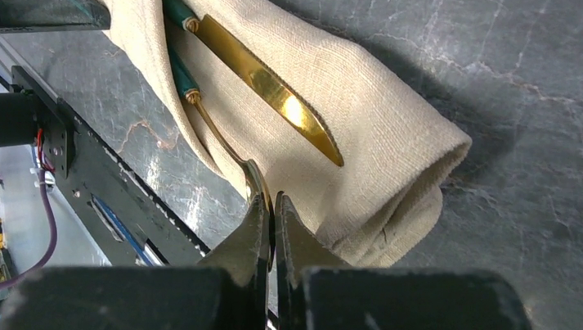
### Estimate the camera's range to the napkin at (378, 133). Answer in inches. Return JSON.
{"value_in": 4.7}

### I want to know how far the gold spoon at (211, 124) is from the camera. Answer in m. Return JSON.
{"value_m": 0.181}

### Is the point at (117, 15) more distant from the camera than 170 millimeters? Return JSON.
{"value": true}

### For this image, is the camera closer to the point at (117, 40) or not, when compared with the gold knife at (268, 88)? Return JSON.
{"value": false}

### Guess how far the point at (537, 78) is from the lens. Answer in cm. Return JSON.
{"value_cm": 11.0}

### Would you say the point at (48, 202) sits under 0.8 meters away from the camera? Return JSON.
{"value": true}

